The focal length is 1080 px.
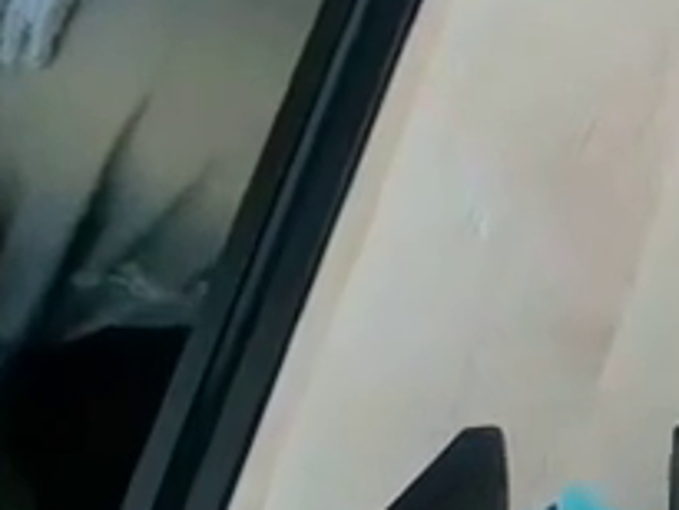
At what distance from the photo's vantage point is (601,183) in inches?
6.19

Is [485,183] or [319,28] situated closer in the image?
[485,183]

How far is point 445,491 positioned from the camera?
0.09m

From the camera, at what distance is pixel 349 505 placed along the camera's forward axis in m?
0.16

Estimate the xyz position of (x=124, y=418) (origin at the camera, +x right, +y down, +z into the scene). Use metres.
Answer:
(-0.103, 0.082, 0.551)

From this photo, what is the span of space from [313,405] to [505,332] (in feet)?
0.11

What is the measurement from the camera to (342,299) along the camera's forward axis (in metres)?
0.18

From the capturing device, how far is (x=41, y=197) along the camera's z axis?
18.45 inches

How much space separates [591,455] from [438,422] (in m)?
0.03

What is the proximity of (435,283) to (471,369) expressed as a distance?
16 millimetres

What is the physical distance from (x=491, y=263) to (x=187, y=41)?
0.987 ft

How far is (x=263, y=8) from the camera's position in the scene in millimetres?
432

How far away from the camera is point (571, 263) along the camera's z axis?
156 mm

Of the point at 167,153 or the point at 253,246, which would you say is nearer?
the point at 253,246

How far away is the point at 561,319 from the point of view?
15.4cm

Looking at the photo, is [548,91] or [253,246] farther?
[253,246]

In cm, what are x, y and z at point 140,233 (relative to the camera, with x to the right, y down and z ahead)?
(-8.0, -0.8, 46.7)
